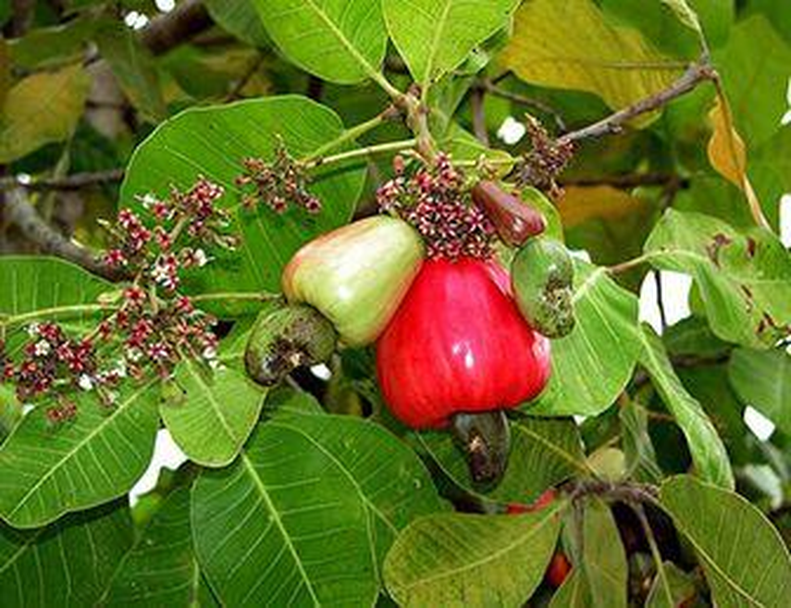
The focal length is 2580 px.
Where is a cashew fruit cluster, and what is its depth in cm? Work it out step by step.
Position in the image: (428, 320)
Edges: (265, 309), (567, 331)
Size in the image = √((567 - 265)² + (331 - 309)²) = 303 px
Physical size ≈ 10.6 cm
Depth = focal length × physical size / size in the image = 2580 × 10.6 / 303 = 90.3 cm
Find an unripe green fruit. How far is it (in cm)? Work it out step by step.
Position in the image: (357, 275)
Edges: (289, 301), (418, 238)
Size in the image = √((418 - 289)² + (301 - 238)²) = 144 px
Physical size ≈ 5.0 cm
Depth = focal length × physical size / size in the image = 2580 × 5.0 / 144 = 89.6 cm
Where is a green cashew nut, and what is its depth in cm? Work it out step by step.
Position in the image: (545, 286)
Edges: (536, 238), (554, 337)
Size in the image = √((554 - 536)² + (337 - 238)²) = 101 px
Physical size ≈ 3.5 cm
Depth = focal length × physical size / size in the image = 2580 × 3.5 / 101 = 89.4 cm
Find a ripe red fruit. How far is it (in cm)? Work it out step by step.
Position in the image: (458, 346)
Edges: (389, 405), (512, 300)
Size in the image = √((512 - 389)² + (405 - 300)²) = 162 px
Physical size ≈ 5.7 cm
Depth = focal length × physical size / size in the image = 2580 × 5.7 / 162 = 90.8 cm
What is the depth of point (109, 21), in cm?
129.0
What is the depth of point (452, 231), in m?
0.907
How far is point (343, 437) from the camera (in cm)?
104.5
